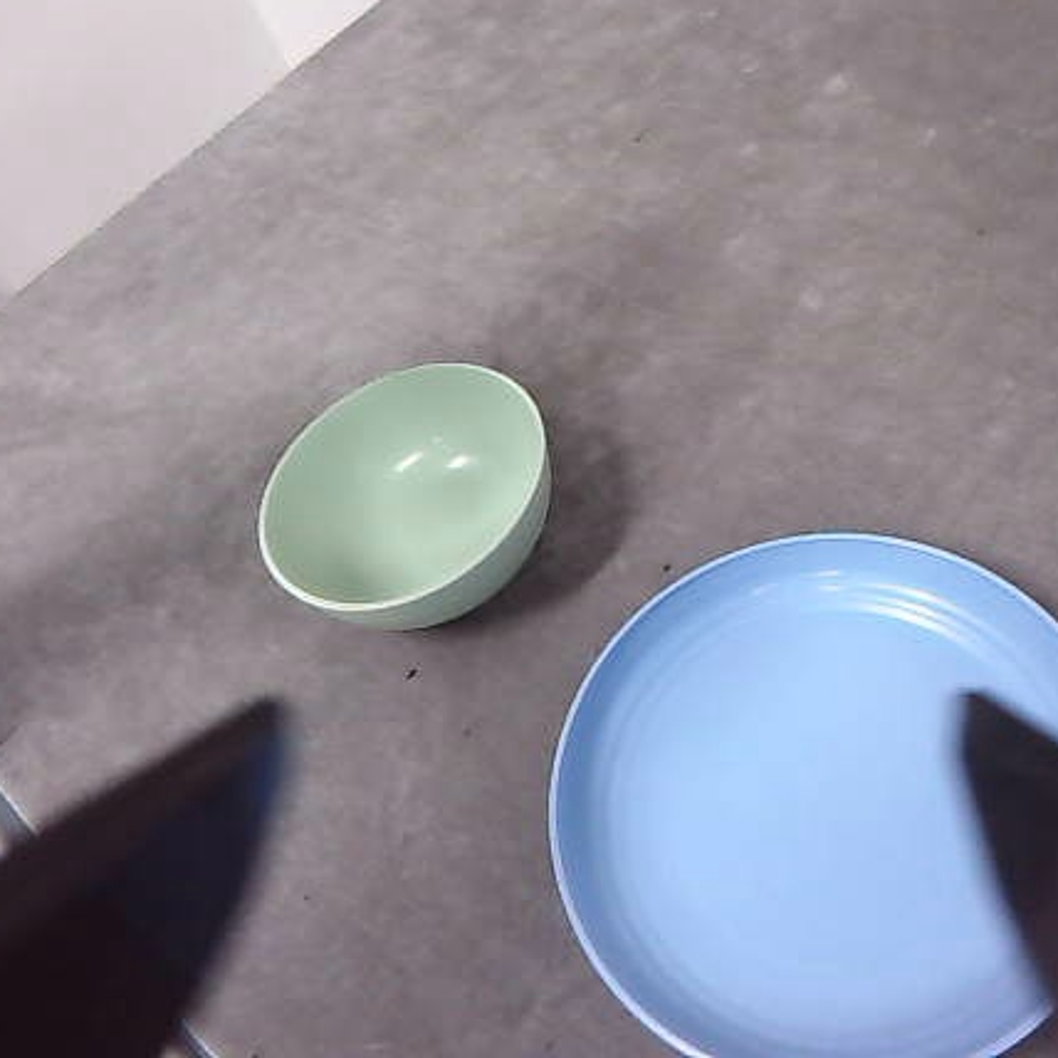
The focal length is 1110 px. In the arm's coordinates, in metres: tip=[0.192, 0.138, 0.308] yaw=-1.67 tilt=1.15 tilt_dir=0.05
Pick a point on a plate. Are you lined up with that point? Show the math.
Plate: at (836, 789)
Spot straight below the gripper: below the picture
Error right in the picture ≈ -0.005 m
Error up in the picture ≈ 0.127 m
Picture right, in the arm's axes = (cos(yaw), sin(yaw)) = (cos(-1.67), sin(-1.67)) = (-0.099, -0.995)
Picture up, in the arm's axes = (-sin(yaw), cos(yaw)) = (0.995, -0.099)
Move = error right × picture right + error up × picture up = -0.005 × (-0.099, -0.995) + 0.127 × (0.995, -0.099) = (0.127, -0.008) m
Goal = tip + move = (0.192, 0.138) + (0.127, -0.008) = (0.319, 0.130) m
Distance to move = √(0.127² + (-0.008)²) = 0.127 m
Lined up (within 0.02 m)? 0.127 ≥ 0.02, so no
